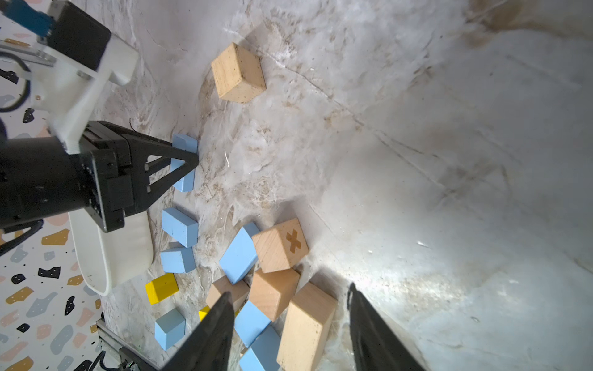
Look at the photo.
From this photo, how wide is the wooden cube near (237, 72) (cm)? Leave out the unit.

4.0

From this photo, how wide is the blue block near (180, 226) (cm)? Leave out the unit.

3.4

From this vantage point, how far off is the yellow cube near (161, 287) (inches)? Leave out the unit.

11.8

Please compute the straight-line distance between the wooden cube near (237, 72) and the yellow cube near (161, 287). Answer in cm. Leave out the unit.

29.9

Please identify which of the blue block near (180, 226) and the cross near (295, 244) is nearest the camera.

cross

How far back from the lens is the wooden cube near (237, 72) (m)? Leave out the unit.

0.160

